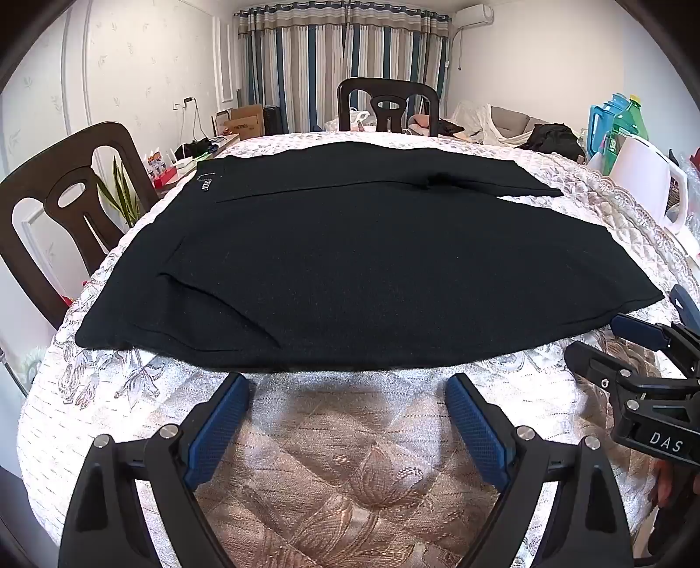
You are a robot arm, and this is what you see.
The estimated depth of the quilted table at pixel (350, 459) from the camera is 9.5 cm.
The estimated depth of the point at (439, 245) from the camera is 18.7 cm.
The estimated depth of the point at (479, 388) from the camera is 11.7 cm.
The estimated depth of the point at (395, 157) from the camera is 33.4 cm.
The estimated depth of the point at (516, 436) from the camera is 6.4 cm.
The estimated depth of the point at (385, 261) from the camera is 17.0 cm.
